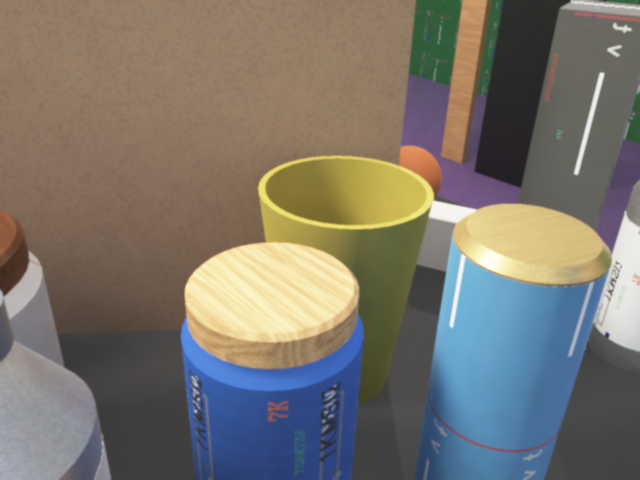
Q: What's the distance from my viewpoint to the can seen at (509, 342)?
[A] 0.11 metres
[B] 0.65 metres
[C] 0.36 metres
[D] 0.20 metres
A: [D]
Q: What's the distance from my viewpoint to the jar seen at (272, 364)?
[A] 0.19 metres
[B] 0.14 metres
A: [A]
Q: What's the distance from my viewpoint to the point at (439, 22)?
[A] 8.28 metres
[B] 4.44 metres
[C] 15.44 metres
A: [B]
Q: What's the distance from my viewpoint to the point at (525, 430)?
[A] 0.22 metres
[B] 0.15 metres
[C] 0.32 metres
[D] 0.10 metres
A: [A]
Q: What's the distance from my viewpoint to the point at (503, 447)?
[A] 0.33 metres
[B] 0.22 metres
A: [B]
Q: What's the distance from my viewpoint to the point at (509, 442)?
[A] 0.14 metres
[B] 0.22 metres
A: [B]
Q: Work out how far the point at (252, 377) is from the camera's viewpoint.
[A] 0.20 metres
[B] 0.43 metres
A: [A]
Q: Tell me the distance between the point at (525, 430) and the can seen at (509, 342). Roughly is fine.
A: 0.04 metres
